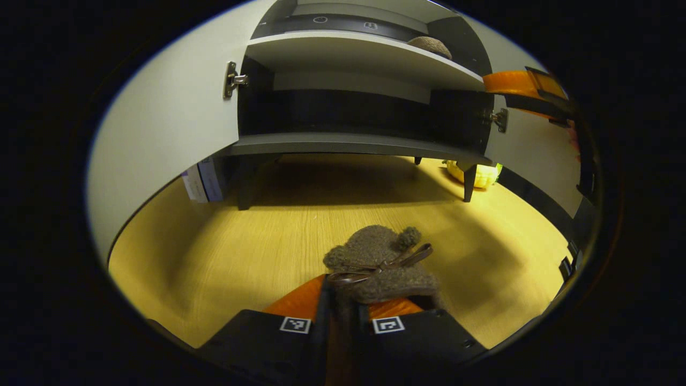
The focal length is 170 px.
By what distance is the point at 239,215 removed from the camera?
0.247 m

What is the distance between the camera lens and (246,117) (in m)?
0.240

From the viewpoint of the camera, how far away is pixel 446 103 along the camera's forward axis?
33.7 cm

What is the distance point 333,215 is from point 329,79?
39.4 cm

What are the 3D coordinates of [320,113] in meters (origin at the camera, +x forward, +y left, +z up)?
(0.405, 0.056, 0.248)

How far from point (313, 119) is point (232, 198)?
11.84 inches

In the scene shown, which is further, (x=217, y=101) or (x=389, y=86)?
(x=389, y=86)

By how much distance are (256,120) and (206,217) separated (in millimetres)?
245

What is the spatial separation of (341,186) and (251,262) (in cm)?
23.7

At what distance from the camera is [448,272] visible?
168 millimetres

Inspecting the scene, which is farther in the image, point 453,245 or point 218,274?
point 453,245

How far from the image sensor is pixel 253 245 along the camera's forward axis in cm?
19.6

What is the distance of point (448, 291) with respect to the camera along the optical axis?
0.142 meters

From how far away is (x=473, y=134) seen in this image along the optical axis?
0.271m

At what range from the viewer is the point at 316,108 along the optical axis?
1.303 feet

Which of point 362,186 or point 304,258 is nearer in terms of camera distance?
point 304,258

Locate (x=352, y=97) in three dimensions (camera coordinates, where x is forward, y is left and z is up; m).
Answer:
(0.388, -0.030, 0.298)
